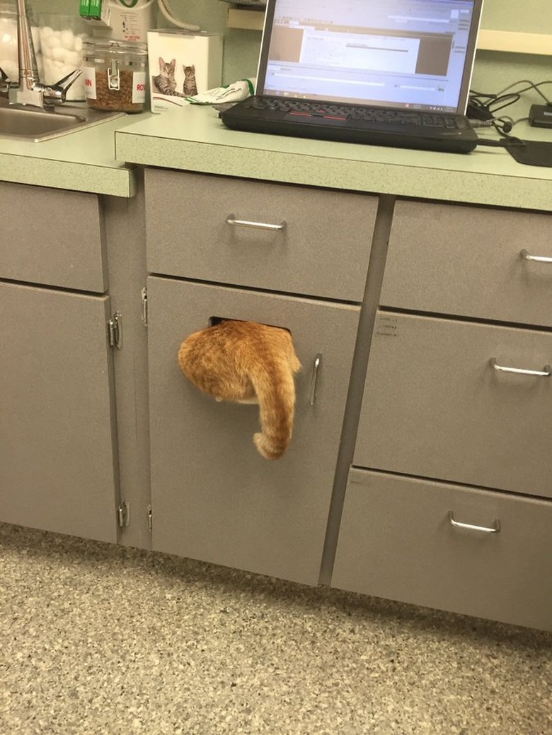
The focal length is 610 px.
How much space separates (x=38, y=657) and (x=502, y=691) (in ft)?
2.98

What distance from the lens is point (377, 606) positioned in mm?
1358

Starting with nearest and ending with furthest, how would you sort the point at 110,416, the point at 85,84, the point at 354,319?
1. the point at 354,319
2. the point at 110,416
3. the point at 85,84

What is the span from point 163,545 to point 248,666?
0.29 m

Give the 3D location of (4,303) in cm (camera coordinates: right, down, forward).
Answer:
(-48, -11, 107)

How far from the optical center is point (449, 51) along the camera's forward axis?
42.4 inches

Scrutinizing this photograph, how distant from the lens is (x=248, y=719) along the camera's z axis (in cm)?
111

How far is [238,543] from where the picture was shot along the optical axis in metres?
1.24

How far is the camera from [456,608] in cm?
120

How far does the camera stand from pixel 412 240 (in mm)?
903

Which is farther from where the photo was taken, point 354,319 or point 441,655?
point 441,655

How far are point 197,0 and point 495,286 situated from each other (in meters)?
0.95

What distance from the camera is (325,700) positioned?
1157 mm

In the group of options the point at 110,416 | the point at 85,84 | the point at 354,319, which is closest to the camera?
the point at 354,319

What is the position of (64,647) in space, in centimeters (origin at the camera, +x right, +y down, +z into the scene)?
(-42, 56, 122)

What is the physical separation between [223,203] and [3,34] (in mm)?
890

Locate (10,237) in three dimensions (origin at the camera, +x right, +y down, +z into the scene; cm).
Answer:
(-44, -22, 102)

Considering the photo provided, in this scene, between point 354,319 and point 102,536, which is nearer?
point 354,319

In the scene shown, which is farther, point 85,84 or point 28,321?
point 85,84

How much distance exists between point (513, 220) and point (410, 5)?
0.48 meters

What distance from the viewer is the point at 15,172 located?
0.96 m

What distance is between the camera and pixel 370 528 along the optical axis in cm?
115

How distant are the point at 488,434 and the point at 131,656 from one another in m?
0.81
